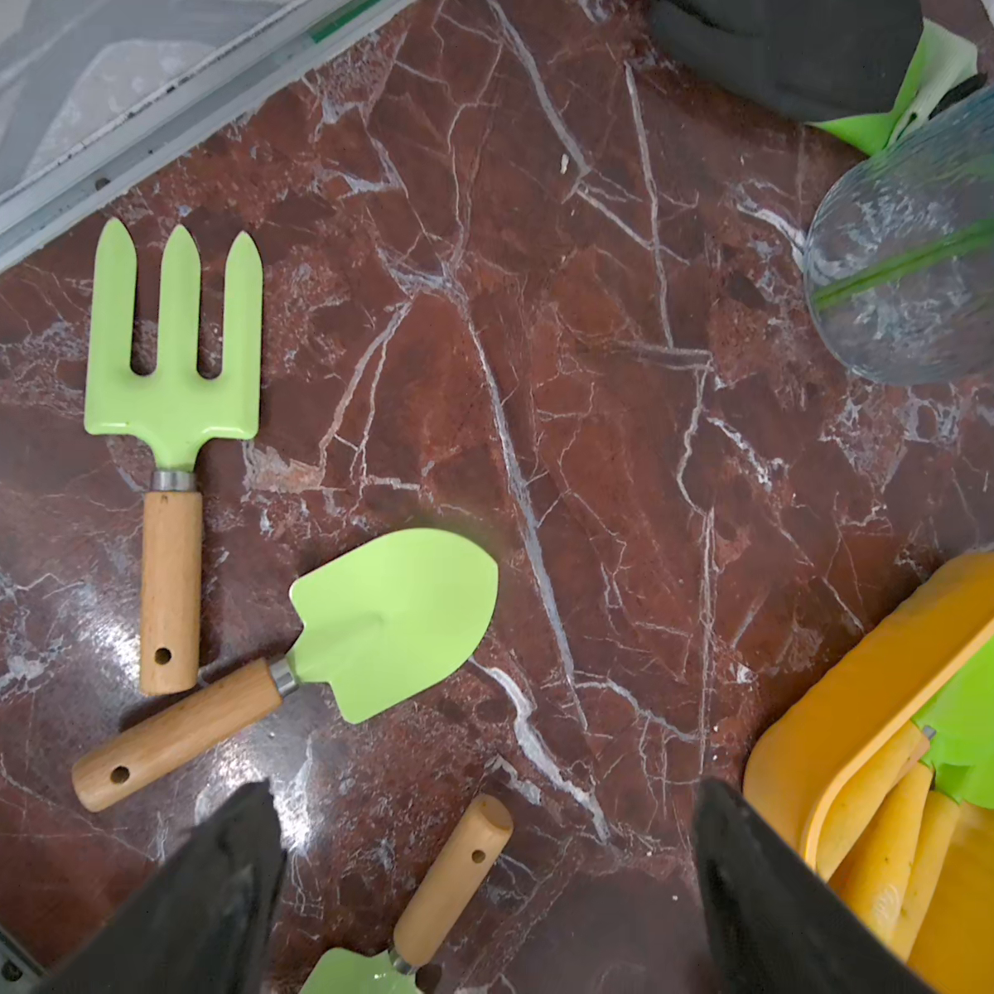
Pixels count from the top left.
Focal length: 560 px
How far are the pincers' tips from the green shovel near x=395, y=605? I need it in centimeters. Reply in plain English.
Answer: Straight-line range from the fingertips to the green shovel near x=395, y=605: 18.7 centimeters.
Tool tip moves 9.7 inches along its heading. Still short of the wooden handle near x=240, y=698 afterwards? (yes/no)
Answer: no
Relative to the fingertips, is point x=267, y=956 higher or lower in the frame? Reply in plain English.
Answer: Point x=267, y=956 is lower in the frame.
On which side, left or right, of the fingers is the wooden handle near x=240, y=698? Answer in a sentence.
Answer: In this image, the wooden handle near x=240, y=698 sits on the gripper's left.
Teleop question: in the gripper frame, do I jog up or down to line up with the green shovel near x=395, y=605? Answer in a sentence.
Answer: For pointing at the green shovel near x=395, y=605, the required vertical shift in the gripper frame is down.
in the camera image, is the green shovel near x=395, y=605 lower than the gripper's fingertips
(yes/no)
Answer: No.
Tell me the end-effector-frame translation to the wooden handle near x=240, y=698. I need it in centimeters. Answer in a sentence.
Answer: Using the gripper's own axes, the move from the fingertips to the wooden handle near x=240, y=698 is 10.6 centimeters left, 9.7 centimeters down and 11.8 centimeters forward.
